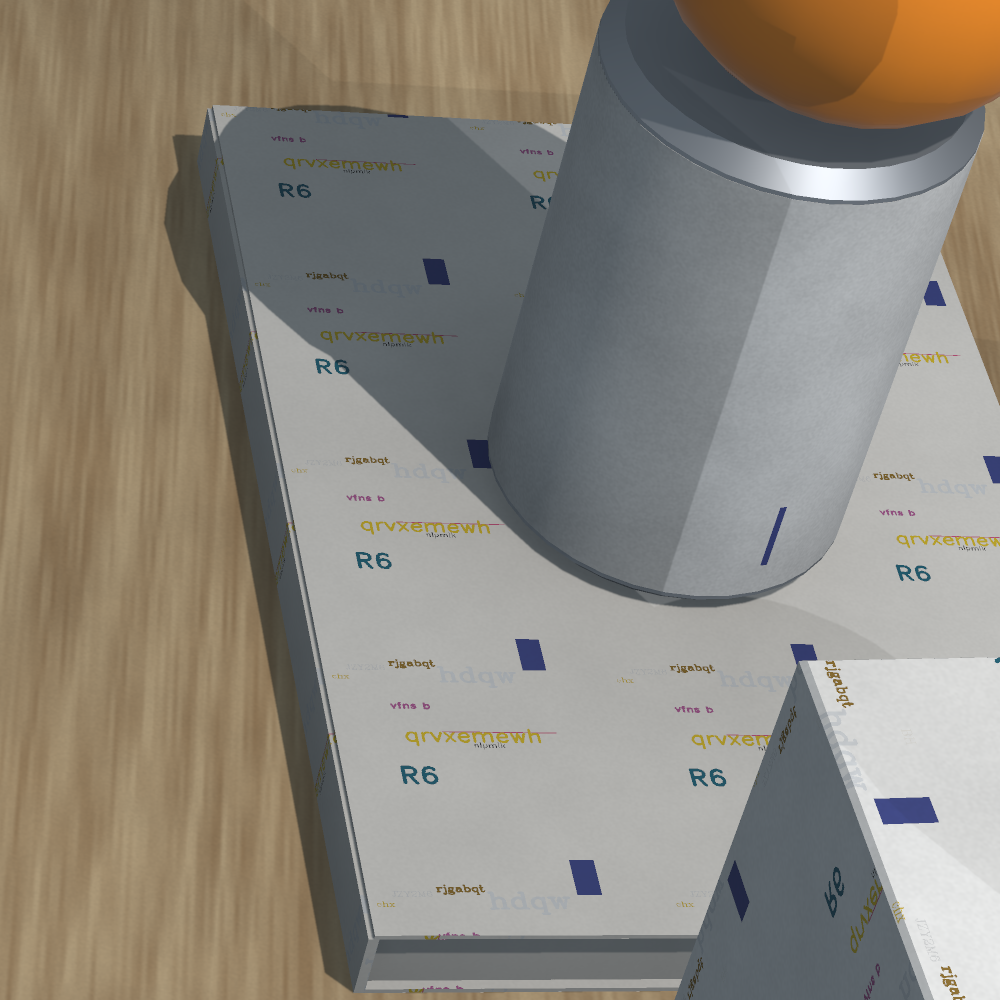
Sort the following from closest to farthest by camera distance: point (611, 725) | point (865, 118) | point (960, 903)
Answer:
point (960, 903) < point (865, 118) < point (611, 725)

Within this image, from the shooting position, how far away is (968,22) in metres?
0.680

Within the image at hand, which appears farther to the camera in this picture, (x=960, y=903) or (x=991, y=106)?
(x=991, y=106)

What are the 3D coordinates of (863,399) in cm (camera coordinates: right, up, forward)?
(6.9, 1.9, 75.9)

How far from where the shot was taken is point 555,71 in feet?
3.057

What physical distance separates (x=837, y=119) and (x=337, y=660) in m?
0.142

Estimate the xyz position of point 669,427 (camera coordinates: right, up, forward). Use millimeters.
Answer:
(32, 14, 751)

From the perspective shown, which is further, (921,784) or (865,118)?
(865,118)

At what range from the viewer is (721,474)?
0.757 metres

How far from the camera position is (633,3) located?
737 millimetres

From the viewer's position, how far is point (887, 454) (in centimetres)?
83.1

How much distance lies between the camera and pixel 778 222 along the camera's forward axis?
0.716 m

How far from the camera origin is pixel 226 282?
0.845 m

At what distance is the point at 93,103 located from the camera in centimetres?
88.7

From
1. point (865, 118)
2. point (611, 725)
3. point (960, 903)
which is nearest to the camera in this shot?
point (960, 903)

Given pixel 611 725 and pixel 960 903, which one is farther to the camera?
pixel 611 725

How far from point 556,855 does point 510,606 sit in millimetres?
64

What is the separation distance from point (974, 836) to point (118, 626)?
0.973 ft

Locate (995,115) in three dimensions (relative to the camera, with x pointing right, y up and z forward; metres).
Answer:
(0.119, 0.092, 0.956)

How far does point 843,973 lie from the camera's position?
511 millimetres

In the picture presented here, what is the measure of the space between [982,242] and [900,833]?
430 millimetres

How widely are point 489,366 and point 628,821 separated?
12.5cm
